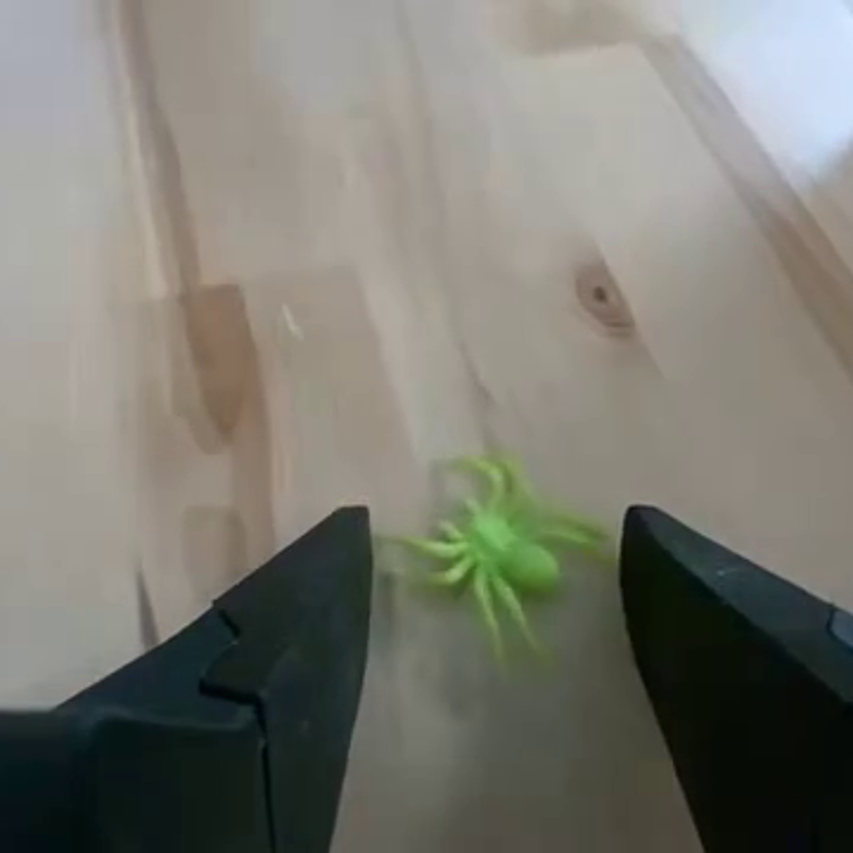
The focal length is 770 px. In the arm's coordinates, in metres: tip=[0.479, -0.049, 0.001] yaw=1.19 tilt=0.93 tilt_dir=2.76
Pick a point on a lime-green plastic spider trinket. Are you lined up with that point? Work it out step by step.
Lime-green plastic spider trinket: at (494, 550)
Spot straight below the gripper: (513, 561)
Error right in the picture: about -0.003 m
Error up in the picture: about 0.002 m
Picture right, in the arm's axes = (cos(yaw), sin(yaw)) = (cos(1.19), sin(1.19)) = (0.372, 0.928)
Picture up, in the arm's axes = (-sin(yaw), cos(yaw)) = (-0.928, 0.372)
Move = error right * picture right + error up * picture up = -0.003 * (0.372, 0.928) + 0.002 * (-0.928, 0.372) = (-0.003, -0.002) m
New position = tip + move = (0.479, -0.049) + (-0.003, -0.002) = (0.476, -0.051) m
Length of the move = sqrt((-0.003)^2 + (-0.002)^2) = 0.004 m
Lined up (within 0.02 m)? 0.004 < 0.02, so yes
